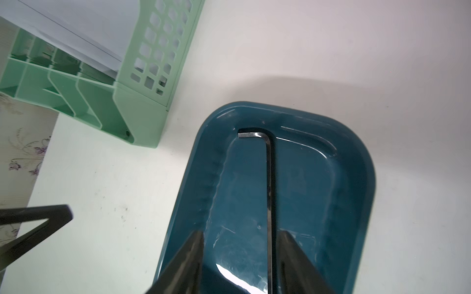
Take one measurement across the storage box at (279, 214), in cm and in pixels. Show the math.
Actual size ≈ 17.0 cm
Opposite edges: (178, 192), (366, 233)
Size in the image = √((366 - 178)² + (233 - 192)²) = 192 px
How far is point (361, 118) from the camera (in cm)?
18.8
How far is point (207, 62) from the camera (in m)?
0.268
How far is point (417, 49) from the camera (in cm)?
18.1
